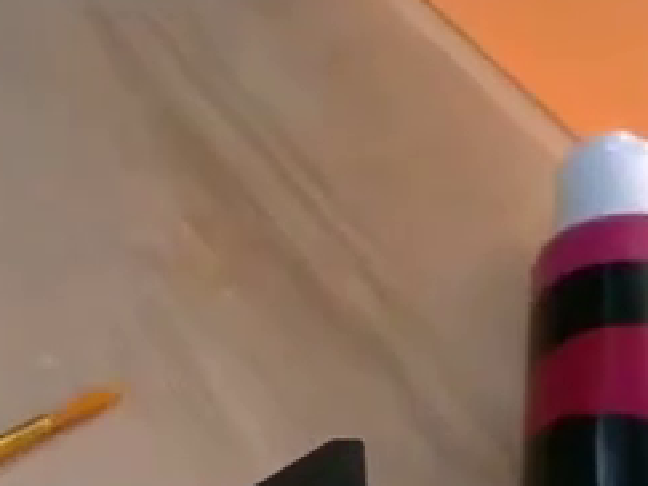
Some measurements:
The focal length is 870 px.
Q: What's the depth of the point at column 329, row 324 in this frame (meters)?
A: 0.172 m
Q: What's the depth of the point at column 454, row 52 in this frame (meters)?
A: 0.226 m
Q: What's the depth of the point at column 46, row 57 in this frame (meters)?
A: 0.243 m
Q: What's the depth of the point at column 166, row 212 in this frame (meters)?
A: 0.200 m
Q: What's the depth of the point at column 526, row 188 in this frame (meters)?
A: 0.190 m
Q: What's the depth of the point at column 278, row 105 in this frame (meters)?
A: 0.219 m
